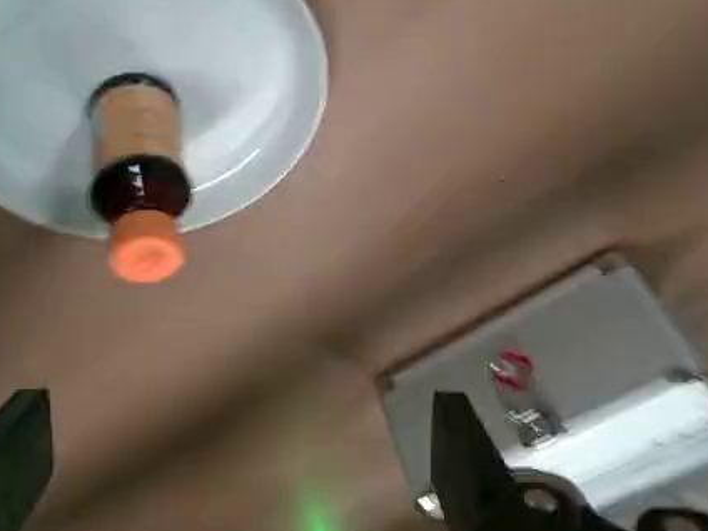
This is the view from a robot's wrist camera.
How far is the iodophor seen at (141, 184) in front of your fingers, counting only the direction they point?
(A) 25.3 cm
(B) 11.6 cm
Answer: (B)
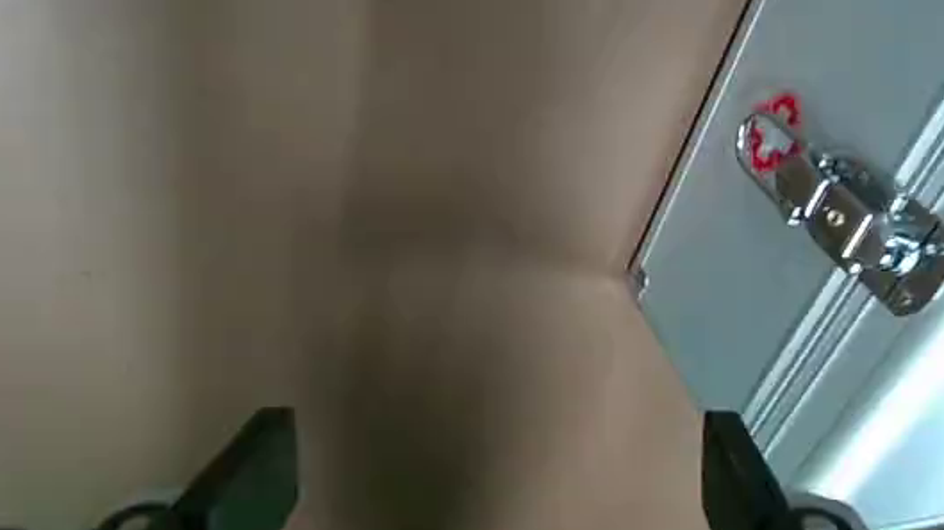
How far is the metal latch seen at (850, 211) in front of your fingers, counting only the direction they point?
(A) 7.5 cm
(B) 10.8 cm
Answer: (A)
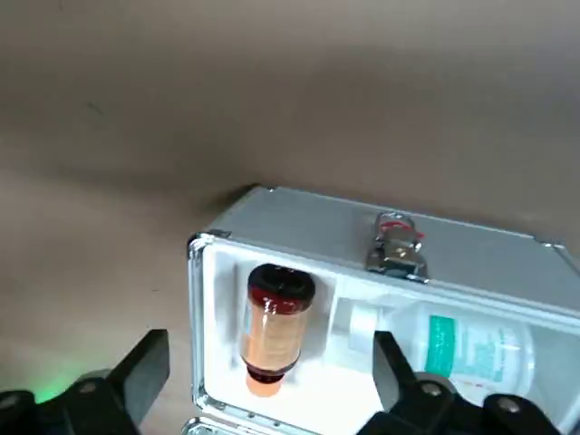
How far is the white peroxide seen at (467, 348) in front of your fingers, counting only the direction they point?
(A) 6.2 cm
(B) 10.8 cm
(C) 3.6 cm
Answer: (C)
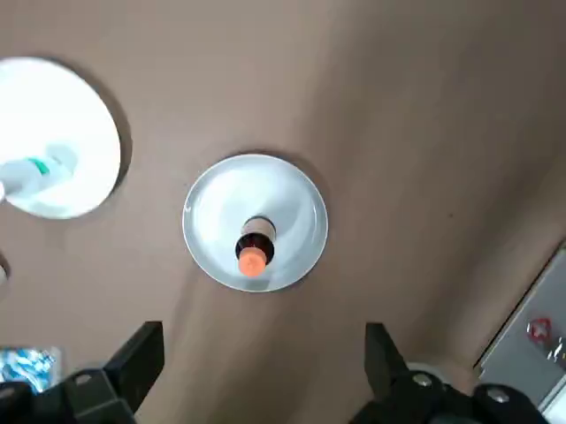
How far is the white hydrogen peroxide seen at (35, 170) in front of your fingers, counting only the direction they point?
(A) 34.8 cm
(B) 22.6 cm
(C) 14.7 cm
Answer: (B)
